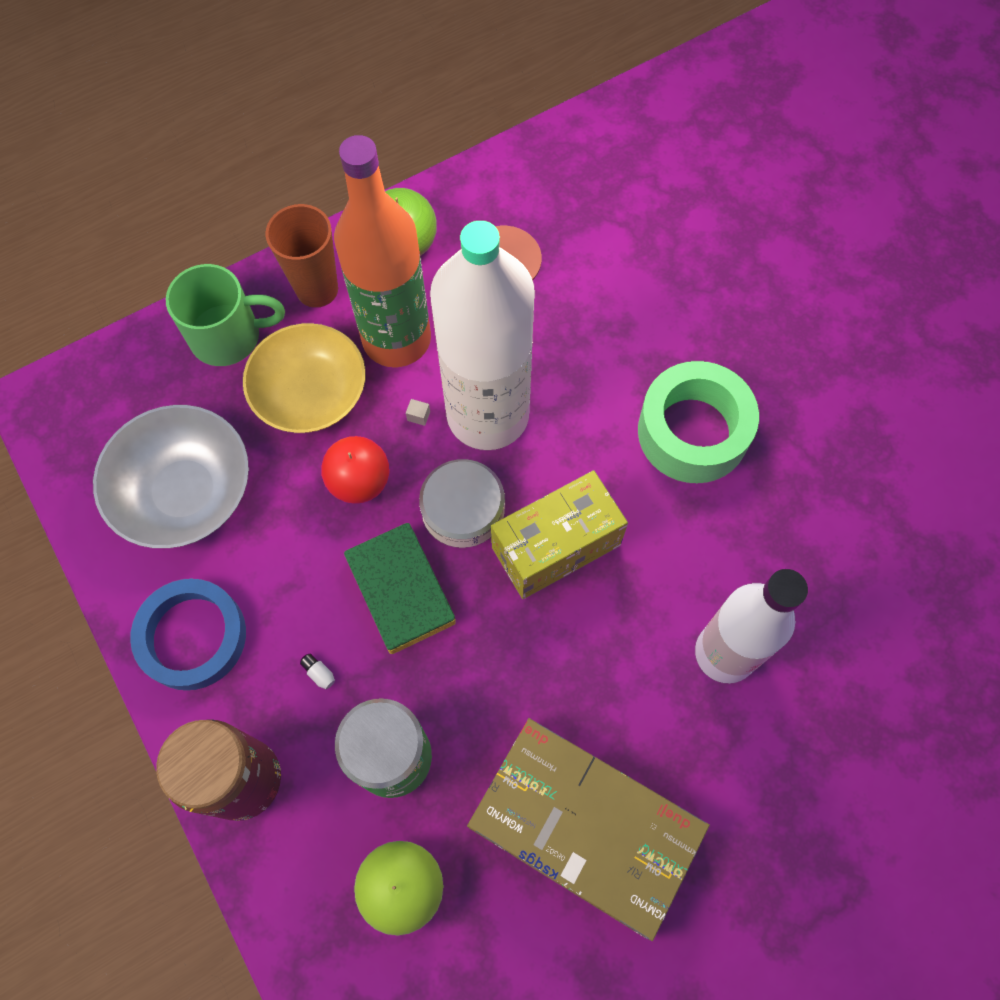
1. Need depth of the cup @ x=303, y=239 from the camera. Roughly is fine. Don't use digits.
forty-two inches
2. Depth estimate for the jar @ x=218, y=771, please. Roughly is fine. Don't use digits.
thirty-two inches
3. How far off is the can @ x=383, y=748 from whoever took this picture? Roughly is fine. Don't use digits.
thirty-three inches
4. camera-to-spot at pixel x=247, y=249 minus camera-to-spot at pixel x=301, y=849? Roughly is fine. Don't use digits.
thirty-seven inches
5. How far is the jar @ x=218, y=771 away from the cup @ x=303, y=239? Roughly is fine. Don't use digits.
twenty-two inches
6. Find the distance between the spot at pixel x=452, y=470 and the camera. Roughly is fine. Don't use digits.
forty inches
